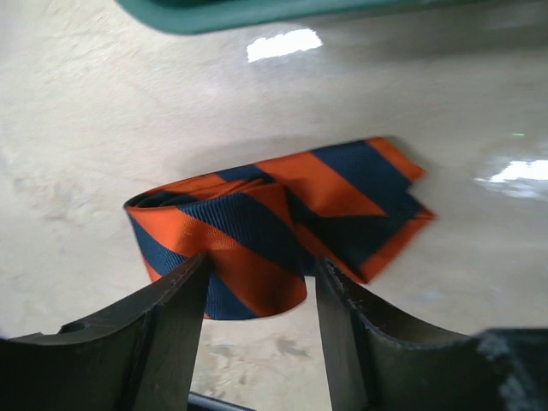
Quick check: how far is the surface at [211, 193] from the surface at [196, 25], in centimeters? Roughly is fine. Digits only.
11
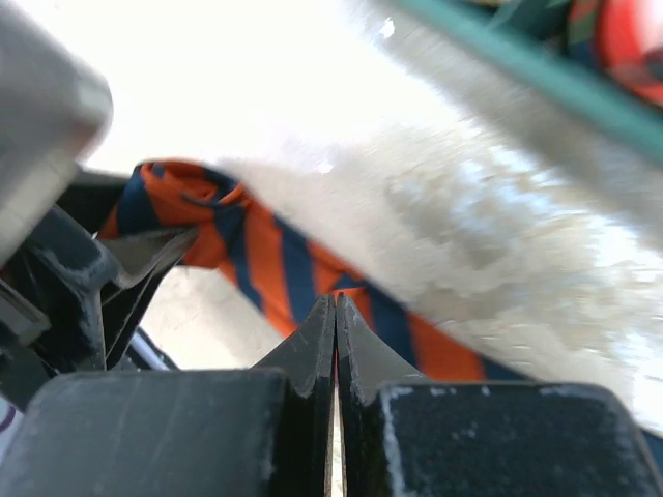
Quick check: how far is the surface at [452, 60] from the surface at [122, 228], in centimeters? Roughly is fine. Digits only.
16
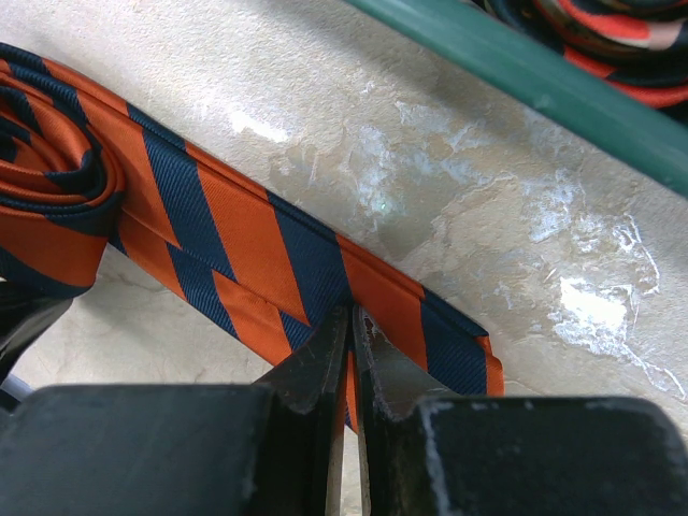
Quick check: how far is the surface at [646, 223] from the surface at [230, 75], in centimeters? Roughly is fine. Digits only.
14
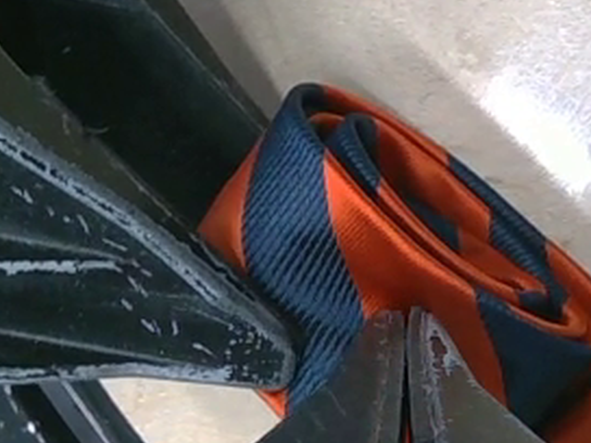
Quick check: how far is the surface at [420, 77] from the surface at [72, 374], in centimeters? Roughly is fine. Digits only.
9
